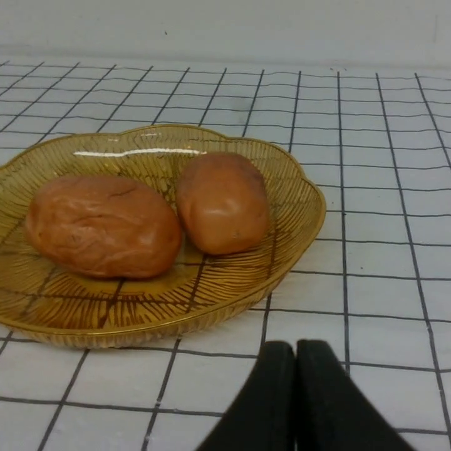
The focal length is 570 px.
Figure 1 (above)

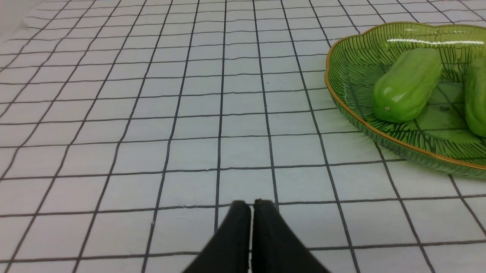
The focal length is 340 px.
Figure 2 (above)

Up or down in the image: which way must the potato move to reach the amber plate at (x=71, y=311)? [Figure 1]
Down

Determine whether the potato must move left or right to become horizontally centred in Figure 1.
Right

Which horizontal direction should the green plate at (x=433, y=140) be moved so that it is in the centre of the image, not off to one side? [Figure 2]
Left

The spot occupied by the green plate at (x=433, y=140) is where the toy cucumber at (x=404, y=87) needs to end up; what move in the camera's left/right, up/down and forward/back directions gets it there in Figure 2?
2.8 cm to the right / 4.8 cm down / 0.4 cm forward

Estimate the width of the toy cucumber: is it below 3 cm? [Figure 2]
No

